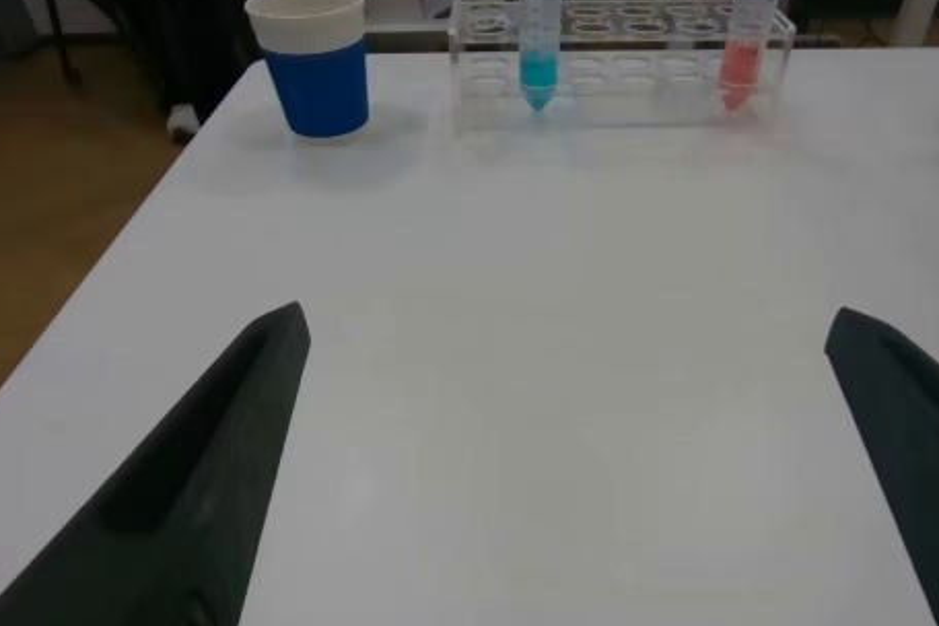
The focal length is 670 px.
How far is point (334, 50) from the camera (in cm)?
43.2
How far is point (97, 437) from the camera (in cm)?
28.9
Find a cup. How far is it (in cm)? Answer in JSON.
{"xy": [328, 108], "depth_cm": 45.8}
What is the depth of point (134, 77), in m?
2.443
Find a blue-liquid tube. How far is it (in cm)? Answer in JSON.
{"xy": [538, 56], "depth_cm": 46.3}
